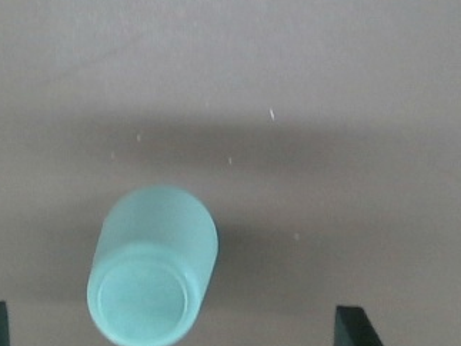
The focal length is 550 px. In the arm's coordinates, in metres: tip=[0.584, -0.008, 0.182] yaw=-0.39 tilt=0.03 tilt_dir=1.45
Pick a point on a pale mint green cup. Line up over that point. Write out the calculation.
Pale mint green cup: pixel (152, 266)
Spot straight below the gripper: (196, 187)
Offset right in the image ≈ -0.019 m
Offset up in the image ≈ -0.020 m
Image right, in the arm's axes = (cos(yaw), sin(yaw)) = (cos(-0.39), sin(-0.39)) = (0.925, -0.380)
Image up, in the arm's axes = (-sin(yaw), cos(yaw)) = (0.380, 0.925)
Move = offset right × image right + offset up × image up = -0.019 × (0.925, -0.380) + (-0.020) × (0.380, 0.925) = (-0.025, -0.011) m
New position = tip + move = (0.584, -0.008) + (-0.025, -0.011) = (0.559, -0.019) m
Length of the move = √((-0.025)² + (-0.011)²) = 0.027 m
Lined up to begin with (within 0.02 m)? 0.027 ≥ 0.02, so no
